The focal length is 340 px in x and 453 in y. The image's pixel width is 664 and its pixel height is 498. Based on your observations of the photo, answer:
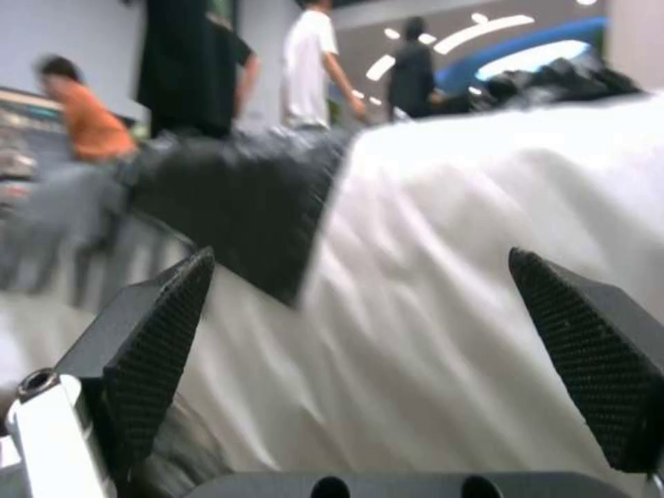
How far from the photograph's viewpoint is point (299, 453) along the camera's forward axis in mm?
334

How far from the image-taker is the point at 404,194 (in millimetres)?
308

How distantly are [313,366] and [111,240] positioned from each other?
0.324 metres

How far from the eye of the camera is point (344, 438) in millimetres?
322

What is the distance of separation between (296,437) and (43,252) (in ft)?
1.444

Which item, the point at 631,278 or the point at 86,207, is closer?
the point at 631,278

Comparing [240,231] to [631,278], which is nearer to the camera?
[631,278]

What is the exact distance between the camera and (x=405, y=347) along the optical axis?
0.298m

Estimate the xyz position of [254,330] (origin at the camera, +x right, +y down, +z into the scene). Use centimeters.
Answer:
(-8.3, 6.4, 35.2)

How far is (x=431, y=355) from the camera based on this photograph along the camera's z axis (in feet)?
0.960

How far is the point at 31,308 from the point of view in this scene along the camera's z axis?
18.75 inches

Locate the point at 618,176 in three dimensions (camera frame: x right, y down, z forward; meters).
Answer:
(0.210, -0.041, 0.247)

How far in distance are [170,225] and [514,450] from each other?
0.413 meters

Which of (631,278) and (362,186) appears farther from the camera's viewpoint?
(362,186)

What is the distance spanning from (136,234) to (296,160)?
0.796 ft

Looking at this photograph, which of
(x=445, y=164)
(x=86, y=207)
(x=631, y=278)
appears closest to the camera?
(x=631, y=278)

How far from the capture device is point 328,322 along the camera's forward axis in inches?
12.59

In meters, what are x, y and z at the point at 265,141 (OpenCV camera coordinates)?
(-0.079, -0.093, 0.389)

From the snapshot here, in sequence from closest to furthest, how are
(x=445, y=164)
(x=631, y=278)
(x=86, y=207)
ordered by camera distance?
(x=631, y=278), (x=445, y=164), (x=86, y=207)

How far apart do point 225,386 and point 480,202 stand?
0.282 metres

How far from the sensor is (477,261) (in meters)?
0.281

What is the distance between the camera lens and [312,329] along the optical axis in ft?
1.068

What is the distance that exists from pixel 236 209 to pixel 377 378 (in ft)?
0.671
